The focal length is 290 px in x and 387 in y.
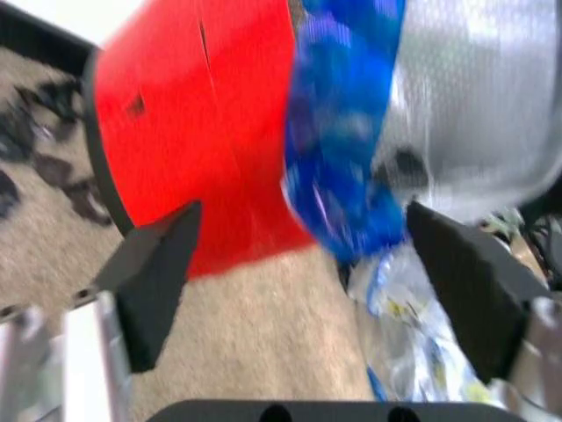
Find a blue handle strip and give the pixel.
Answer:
(342,149)

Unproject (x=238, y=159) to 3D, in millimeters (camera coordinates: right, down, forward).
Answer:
(-24, -23, 167)

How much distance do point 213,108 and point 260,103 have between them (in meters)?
0.03

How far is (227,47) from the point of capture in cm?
15.3

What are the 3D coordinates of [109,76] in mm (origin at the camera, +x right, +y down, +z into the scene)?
(-114, -69, 191)

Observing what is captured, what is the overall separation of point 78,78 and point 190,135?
36.8 centimetres

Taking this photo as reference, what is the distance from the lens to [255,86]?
15.4 centimetres

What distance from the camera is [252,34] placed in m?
0.15

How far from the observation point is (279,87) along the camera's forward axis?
15.1 centimetres

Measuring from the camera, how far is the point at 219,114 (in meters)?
0.16

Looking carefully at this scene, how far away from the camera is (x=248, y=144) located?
16.3 centimetres

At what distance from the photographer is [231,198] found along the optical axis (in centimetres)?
17.7

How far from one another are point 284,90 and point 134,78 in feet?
0.33

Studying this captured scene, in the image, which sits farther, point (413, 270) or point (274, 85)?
point (413, 270)

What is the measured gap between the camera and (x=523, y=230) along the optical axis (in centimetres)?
24.6

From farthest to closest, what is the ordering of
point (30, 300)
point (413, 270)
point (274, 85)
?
point (413, 270) → point (30, 300) → point (274, 85)

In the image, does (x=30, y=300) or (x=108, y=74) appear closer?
(x=108, y=74)
